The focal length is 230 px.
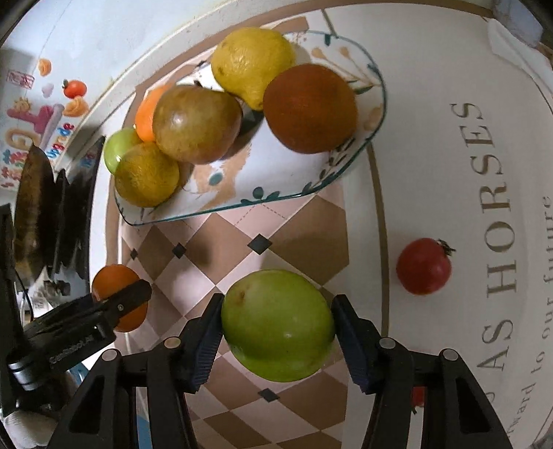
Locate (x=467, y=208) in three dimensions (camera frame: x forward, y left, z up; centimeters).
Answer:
(10.6, -12.2, 1.3)

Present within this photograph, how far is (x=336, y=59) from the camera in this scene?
0.14 metres

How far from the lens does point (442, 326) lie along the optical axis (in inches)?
4.04

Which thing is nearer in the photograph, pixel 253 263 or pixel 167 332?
pixel 253 263

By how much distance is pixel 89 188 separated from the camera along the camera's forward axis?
0.31 metres

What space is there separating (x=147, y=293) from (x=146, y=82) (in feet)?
1.18

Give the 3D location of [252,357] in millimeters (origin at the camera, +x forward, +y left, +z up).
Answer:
(82, 10, -55)

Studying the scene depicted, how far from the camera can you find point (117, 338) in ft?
0.76

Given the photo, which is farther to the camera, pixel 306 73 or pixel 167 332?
pixel 167 332

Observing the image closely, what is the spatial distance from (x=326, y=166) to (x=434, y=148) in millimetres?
79

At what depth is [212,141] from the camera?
0.445 ft

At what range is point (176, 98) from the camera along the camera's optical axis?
4.72 inches

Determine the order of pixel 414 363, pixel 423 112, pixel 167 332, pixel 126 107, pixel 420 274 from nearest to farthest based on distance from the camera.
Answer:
1. pixel 414 363
2. pixel 420 274
3. pixel 423 112
4. pixel 167 332
5. pixel 126 107

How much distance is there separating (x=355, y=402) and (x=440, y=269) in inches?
4.26

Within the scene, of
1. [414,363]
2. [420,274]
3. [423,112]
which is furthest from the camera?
[423,112]

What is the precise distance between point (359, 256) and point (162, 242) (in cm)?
17.8

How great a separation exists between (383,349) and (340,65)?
0.18 m

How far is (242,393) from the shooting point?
14.9cm

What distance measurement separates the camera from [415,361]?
0.194 feet

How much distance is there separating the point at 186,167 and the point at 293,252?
125 millimetres

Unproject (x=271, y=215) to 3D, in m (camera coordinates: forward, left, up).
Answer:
(0.159, 0.003, 0.007)

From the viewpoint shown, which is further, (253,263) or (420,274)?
(253,263)

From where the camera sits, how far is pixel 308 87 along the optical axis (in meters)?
0.10
